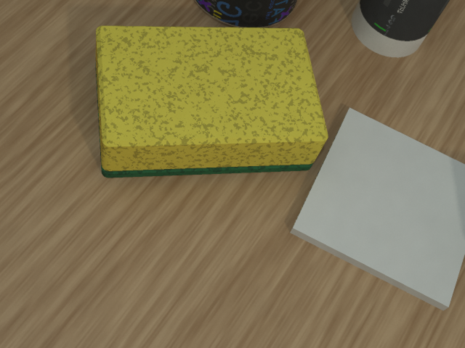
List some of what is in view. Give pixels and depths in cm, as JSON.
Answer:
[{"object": "tile", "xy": [389, 209], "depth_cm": 34.1}]

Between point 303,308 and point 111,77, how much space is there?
14.0cm

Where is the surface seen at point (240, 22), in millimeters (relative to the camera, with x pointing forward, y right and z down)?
(379, 4, -85)

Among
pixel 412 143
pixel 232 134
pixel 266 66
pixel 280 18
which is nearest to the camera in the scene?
pixel 232 134

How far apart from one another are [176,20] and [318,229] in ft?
0.478

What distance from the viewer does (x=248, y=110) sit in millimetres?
322

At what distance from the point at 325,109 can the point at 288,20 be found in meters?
0.063

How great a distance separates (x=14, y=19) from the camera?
0.363 m

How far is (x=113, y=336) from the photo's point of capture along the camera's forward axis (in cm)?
29.2

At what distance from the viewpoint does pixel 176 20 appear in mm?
383

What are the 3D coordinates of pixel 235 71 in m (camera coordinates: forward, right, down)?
(0.332, 0.002, -0.050)

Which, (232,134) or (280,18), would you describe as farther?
(280,18)

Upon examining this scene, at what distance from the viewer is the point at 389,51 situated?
1.296 ft

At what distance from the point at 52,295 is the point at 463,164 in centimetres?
22.1

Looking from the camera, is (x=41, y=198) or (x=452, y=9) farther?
(x=452, y=9)

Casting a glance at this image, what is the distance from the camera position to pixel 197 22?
0.385 m

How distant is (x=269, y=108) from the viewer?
32.5 centimetres

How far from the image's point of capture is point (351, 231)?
1.086ft
